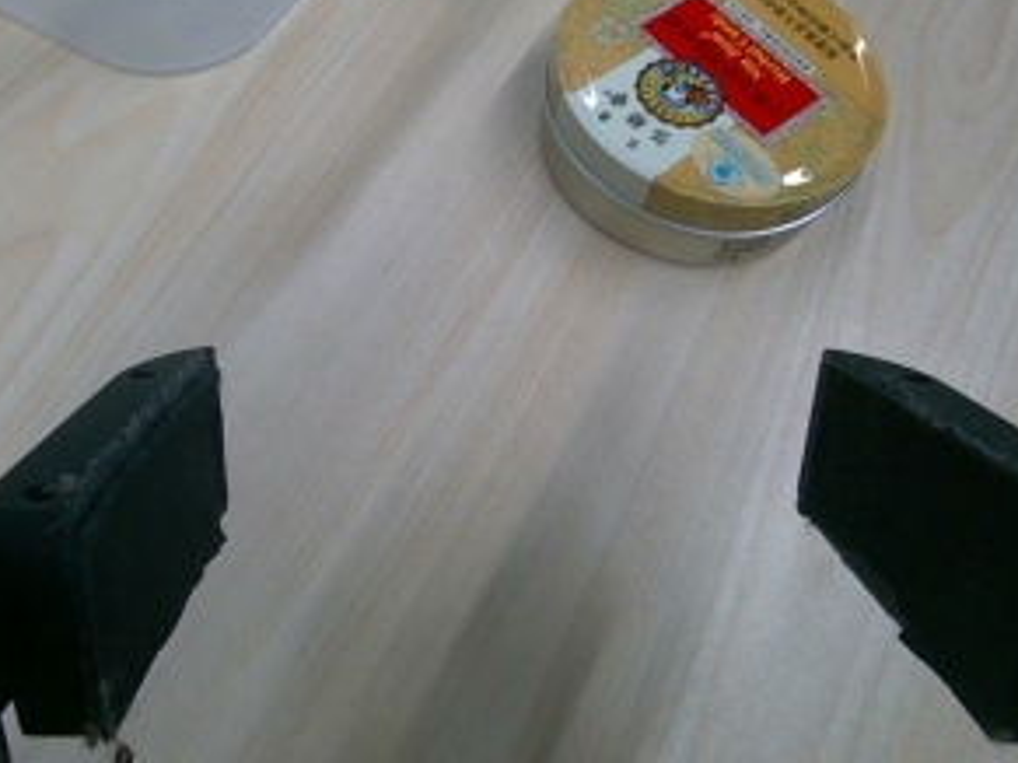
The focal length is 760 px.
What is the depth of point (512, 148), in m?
0.18
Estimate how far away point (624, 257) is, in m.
0.17
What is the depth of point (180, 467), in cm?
8.2
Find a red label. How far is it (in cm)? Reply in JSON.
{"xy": [701, 36], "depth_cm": 16.1}
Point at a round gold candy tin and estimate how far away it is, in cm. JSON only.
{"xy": [711, 124], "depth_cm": 15.2}
